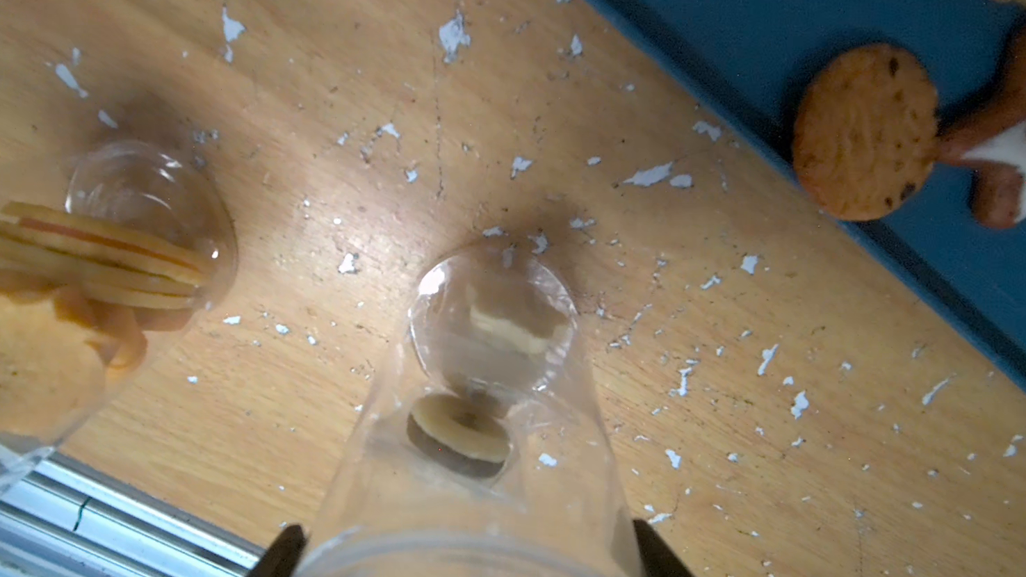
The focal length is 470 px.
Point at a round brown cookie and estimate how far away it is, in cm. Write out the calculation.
Location: (862, 145)
Opposite edges: (794, 129), (934, 134)
Apparent size = sqrt((934 - 794)**2 + (134 - 129)**2) = 140 px
Real size ~ 3.9 cm
Depth = focal length * real size / apparent size = 470 * 3.9 / 140 = 13.1 cm
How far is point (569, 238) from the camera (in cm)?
15.7
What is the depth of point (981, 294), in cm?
15.1
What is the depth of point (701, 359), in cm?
17.1
